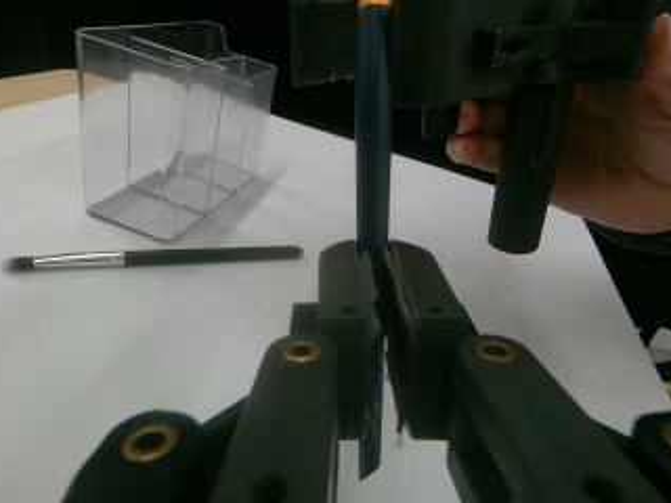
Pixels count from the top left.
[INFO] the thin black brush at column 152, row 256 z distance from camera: 9.5 inches
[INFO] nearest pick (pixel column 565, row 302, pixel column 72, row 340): pixel column 72, row 340
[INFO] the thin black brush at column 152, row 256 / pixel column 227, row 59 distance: 4.5 inches
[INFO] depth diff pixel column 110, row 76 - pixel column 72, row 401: 2.1 inches
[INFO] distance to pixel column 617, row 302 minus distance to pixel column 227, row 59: 3.8 inches
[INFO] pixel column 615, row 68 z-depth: 4.9 inches
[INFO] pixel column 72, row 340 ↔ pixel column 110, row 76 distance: 5.0 inches
